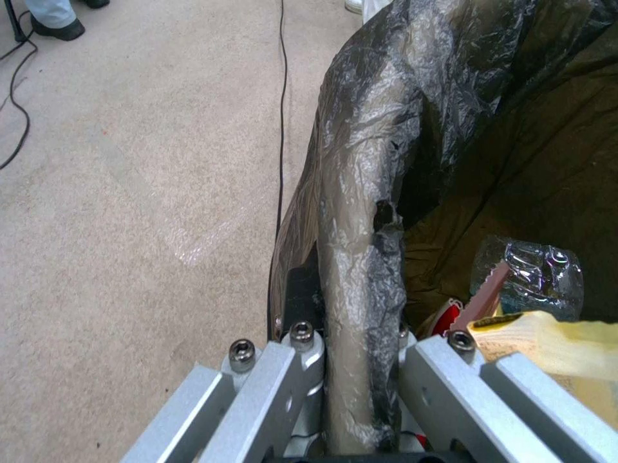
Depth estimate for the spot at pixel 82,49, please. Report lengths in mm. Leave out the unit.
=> 1078
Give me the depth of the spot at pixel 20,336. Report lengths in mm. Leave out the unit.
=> 560
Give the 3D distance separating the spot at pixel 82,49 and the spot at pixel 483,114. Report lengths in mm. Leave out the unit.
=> 1342
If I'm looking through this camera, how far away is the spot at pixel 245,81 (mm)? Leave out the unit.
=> 946
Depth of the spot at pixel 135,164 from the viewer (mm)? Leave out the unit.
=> 779
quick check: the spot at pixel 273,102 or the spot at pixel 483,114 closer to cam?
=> spot at pixel 483,114
